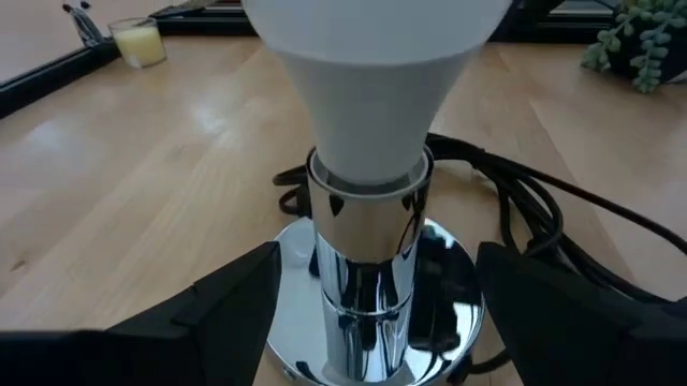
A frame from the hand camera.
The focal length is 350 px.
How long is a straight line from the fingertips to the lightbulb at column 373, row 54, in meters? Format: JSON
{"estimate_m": 0.068}
